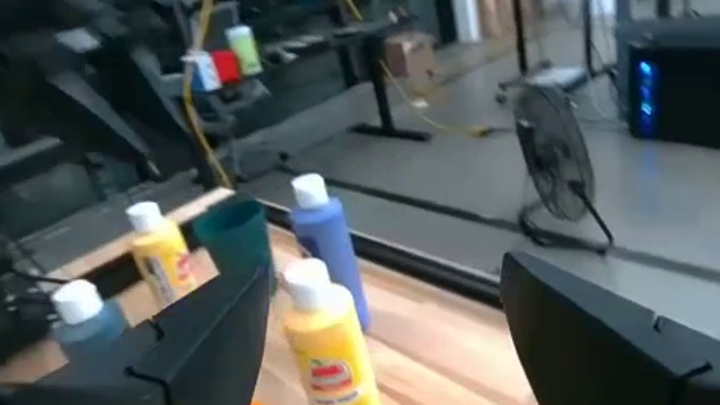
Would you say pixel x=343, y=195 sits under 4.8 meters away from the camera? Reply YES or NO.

YES

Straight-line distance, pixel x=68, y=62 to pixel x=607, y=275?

1.899 meters

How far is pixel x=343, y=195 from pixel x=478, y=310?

2.403 meters

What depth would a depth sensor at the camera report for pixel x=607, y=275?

1.824 meters

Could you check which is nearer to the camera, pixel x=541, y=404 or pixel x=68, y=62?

pixel x=541, y=404

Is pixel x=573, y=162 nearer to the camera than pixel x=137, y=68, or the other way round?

pixel x=137, y=68

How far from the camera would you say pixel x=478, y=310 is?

0.510 meters

